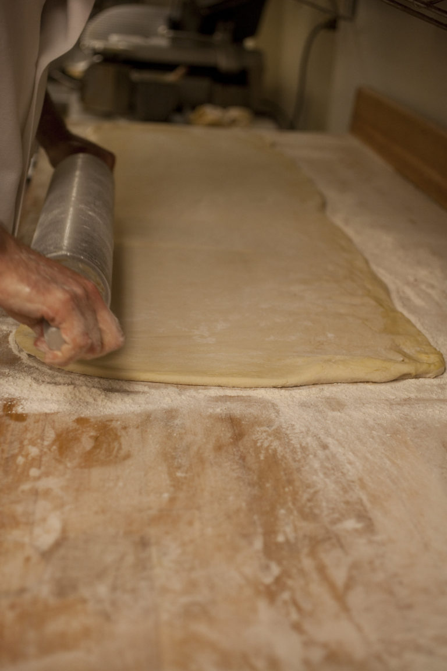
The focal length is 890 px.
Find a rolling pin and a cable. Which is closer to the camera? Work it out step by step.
Rolling pin: pixel (79, 225), depth: about 116.4 cm
Cable: pixel (304, 69), depth: about 266.7 cm
Comparison: 116.4 < 266.7
Answer: rolling pin
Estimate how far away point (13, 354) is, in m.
1.133
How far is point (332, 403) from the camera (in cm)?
109.7
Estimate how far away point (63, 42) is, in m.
1.211
